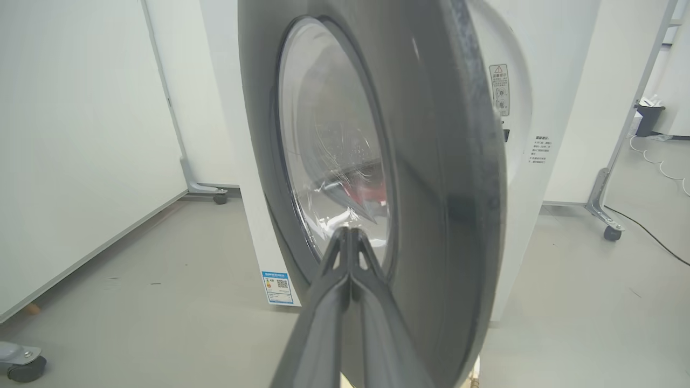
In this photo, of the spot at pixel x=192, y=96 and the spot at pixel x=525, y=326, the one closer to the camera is the spot at pixel x=525, y=326.
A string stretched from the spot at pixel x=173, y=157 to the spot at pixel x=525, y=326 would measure 137.8 cm.
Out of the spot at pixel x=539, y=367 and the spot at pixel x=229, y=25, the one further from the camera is the spot at pixel x=539, y=367.
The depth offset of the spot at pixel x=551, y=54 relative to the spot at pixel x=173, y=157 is -77.3 cm.
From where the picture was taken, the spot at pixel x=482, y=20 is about 35.8 cm away.
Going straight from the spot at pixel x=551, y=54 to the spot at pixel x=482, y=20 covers 10.8 cm.
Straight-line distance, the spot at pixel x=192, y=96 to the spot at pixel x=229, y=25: 78.0 cm.
